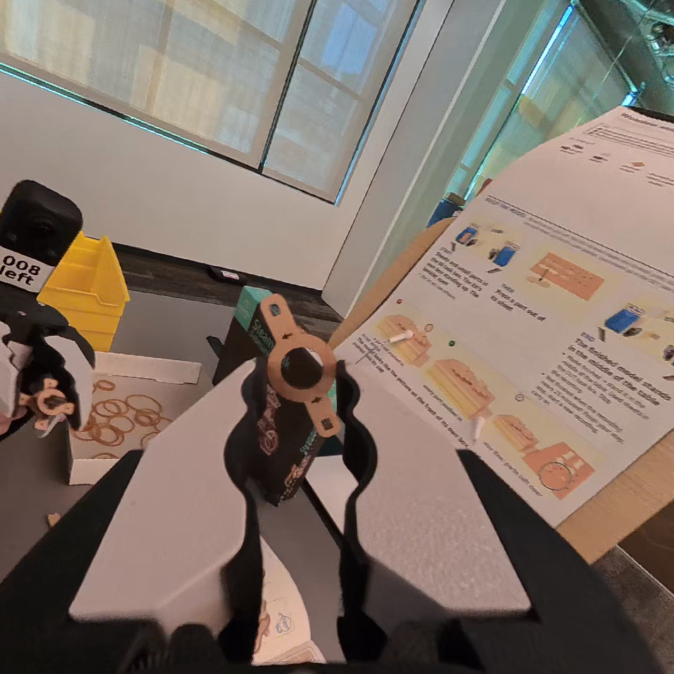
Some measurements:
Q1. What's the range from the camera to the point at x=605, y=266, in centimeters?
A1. 39.3 centimeters from the camera.

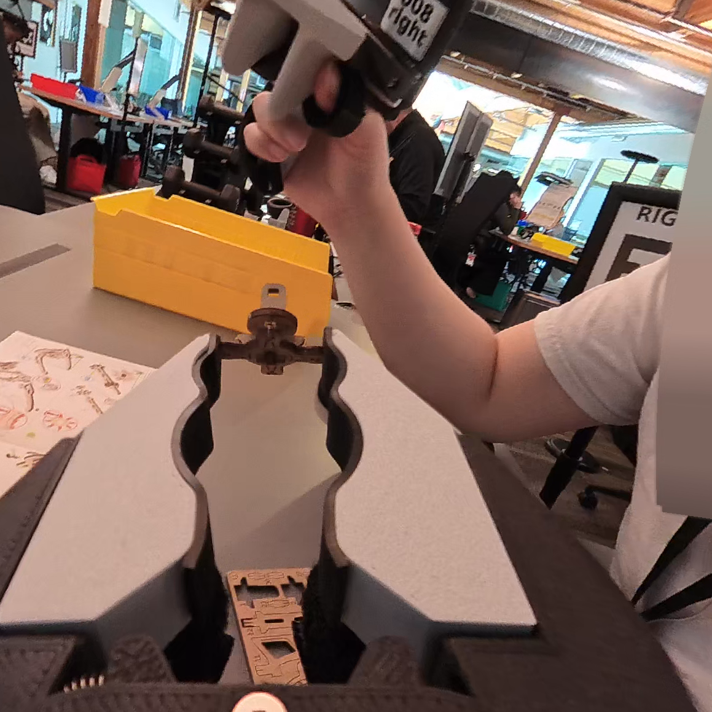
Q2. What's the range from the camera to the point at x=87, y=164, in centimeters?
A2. 404.5 centimeters from the camera.

